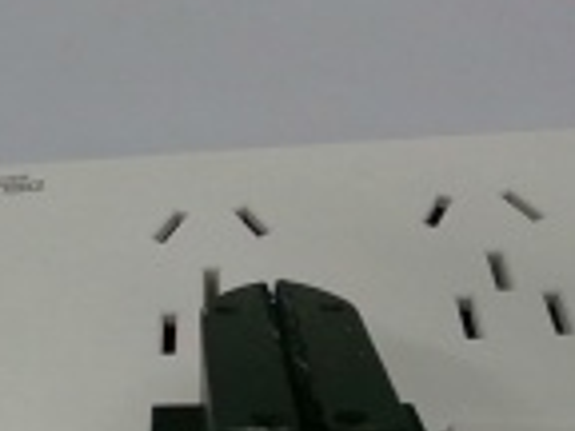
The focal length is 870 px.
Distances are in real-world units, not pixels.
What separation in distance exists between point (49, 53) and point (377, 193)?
12.0 centimetres

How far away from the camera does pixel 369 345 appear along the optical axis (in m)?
0.09

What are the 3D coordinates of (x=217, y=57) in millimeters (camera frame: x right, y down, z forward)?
(-18, -40, 227)

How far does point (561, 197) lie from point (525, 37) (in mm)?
92

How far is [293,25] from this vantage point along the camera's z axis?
237mm

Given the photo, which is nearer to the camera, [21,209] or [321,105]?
[21,209]

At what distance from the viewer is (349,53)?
22.6 cm

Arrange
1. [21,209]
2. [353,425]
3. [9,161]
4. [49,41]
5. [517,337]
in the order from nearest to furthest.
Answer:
[353,425]
[517,337]
[21,209]
[9,161]
[49,41]

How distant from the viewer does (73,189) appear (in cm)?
15.2

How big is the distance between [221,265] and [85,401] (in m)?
0.03

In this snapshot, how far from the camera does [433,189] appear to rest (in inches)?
5.89

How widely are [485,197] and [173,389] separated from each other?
0.212 feet

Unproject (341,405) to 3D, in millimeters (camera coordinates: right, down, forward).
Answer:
(5, 17, 79)

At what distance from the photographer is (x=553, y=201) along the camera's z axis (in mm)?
147

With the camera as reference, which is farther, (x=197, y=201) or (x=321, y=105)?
(x=321, y=105)

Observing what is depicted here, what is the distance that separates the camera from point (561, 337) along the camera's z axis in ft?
0.41

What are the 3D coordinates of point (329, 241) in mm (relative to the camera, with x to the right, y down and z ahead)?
(6, 4, 141)

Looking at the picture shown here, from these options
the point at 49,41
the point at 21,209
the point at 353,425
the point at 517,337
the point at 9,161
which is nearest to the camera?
the point at 353,425

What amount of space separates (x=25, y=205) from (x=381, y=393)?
89 millimetres

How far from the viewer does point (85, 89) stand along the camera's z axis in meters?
0.22

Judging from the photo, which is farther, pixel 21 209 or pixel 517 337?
pixel 21 209

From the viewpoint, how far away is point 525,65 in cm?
22.0
